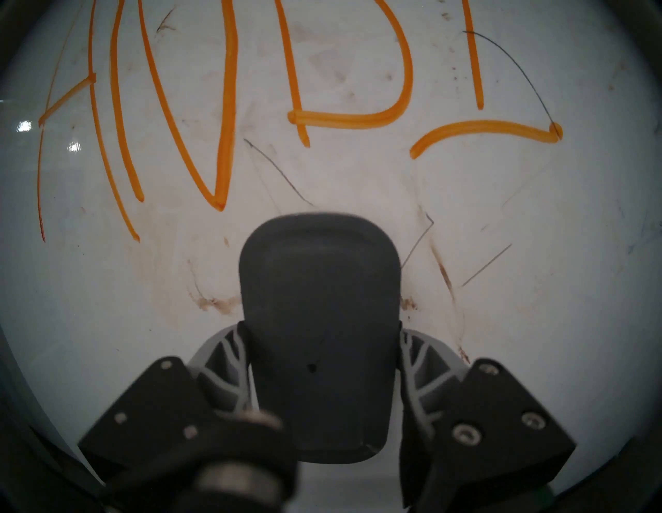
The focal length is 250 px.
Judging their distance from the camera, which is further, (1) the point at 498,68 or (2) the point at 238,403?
(1) the point at 498,68

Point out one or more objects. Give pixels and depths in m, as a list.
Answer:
- eraser (317, 287): 0.087 m

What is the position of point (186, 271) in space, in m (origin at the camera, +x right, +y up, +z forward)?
(-0.066, -0.010, 0.114)

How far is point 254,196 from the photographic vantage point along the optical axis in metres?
0.103

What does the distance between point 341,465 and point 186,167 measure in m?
0.192

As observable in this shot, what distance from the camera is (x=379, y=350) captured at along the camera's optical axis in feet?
0.329

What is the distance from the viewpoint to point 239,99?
0.306 ft

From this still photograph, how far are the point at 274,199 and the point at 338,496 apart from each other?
21.4 centimetres

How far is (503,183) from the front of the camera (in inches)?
3.78

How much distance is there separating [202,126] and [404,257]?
3.94 inches

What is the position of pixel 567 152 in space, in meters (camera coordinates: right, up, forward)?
(0.105, 0.044, 0.090)

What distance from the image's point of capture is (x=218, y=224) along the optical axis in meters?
0.107

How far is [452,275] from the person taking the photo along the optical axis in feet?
0.353

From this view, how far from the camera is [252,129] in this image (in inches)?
3.79

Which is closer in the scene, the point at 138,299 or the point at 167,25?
the point at 167,25

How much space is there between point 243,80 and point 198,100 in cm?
2.1

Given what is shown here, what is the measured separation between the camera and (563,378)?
121 millimetres

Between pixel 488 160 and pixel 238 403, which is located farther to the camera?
pixel 488 160
